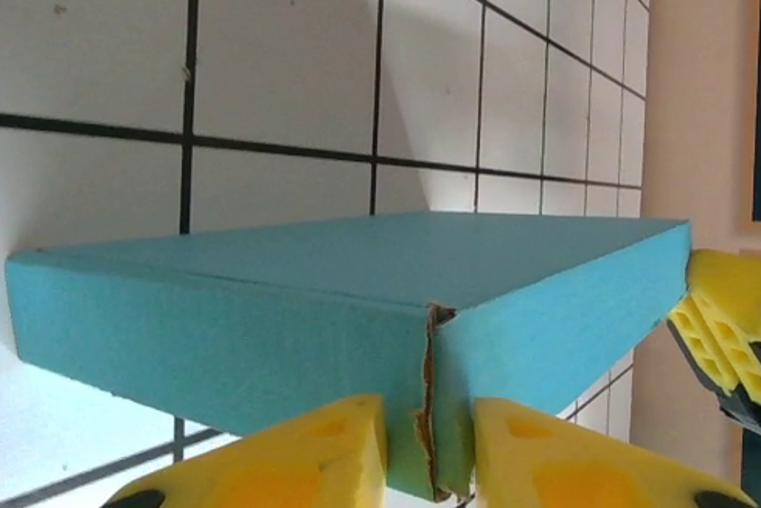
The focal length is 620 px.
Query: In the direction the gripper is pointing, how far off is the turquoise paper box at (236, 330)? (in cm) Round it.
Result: 2 cm from the fingertips.
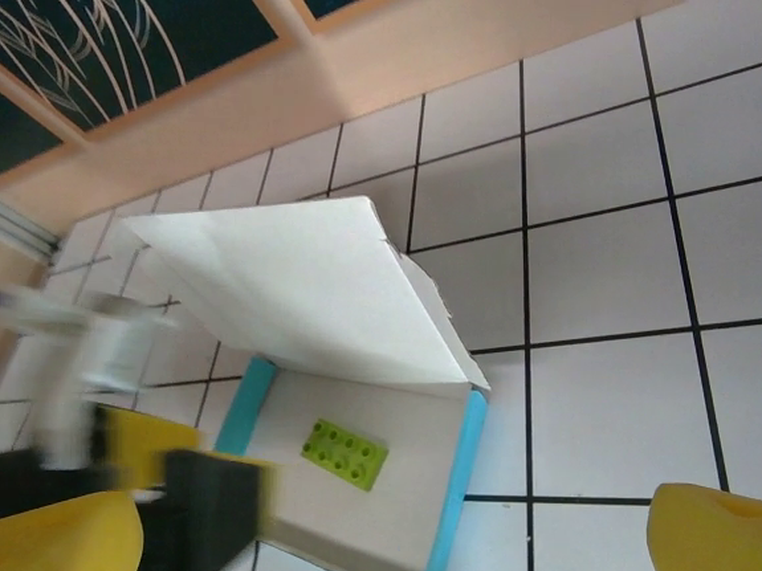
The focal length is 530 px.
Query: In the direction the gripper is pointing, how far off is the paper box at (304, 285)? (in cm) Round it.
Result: 22 cm from the fingertips.
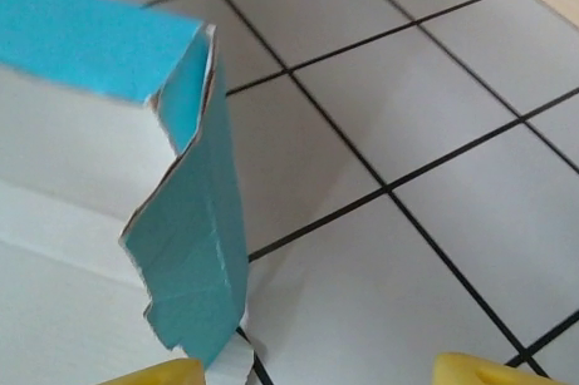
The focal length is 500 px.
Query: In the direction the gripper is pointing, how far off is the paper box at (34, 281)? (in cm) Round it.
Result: 11 cm from the fingertips.
